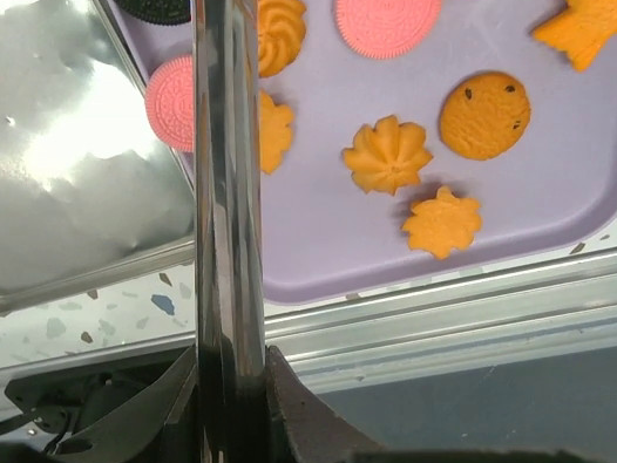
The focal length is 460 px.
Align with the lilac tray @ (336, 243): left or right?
right
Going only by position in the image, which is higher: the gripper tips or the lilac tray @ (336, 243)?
the lilac tray @ (336, 243)
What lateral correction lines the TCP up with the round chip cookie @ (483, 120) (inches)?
5 inches to the right
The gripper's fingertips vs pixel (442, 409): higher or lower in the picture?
higher
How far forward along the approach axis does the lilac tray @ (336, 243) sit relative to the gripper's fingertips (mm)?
119 millimeters
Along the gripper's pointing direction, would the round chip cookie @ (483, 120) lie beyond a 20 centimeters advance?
no
